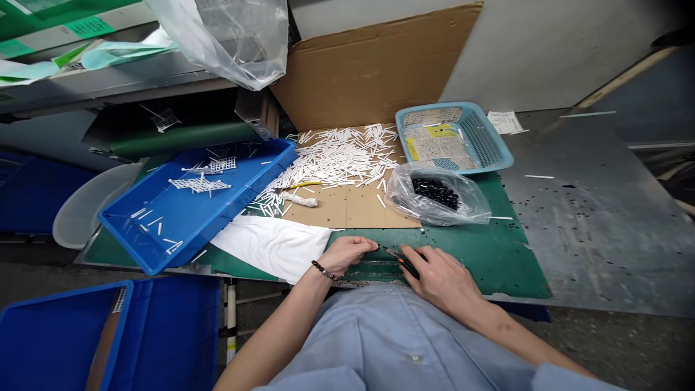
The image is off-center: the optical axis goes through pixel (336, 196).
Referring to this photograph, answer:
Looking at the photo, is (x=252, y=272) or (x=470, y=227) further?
(x=252, y=272)

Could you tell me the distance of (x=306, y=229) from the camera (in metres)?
0.439

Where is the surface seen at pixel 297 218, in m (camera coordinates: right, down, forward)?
(-0.106, 0.079, 0.464)

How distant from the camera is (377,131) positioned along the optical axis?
1.803 ft

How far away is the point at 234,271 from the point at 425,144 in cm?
69.1

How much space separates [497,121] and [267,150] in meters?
0.717

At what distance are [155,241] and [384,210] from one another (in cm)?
70.3

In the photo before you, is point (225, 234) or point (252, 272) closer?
point (252, 272)

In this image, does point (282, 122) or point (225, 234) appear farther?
point (282, 122)

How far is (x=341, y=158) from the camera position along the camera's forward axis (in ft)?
1.726

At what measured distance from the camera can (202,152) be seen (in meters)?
0.650

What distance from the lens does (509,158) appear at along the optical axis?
37.7 cm

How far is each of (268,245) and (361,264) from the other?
9.53 inches

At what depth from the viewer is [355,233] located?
0.424 metres

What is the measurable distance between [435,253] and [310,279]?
22.0 cm

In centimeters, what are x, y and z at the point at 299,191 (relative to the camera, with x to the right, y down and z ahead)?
(-10.7, -1.9, 49.7)

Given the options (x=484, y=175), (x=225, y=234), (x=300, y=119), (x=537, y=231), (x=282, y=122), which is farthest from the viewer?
(x=282, y=122)

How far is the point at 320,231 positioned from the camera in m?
0.423

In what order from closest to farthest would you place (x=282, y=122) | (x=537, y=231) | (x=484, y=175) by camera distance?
(x=537, y=231)
(x=484, y=175)
(x=282, y=122)

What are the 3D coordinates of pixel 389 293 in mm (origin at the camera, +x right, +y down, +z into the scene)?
(81, 199, 267)

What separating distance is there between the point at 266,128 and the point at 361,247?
428 mm

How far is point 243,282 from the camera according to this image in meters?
1.348

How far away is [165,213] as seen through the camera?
0.572 meters
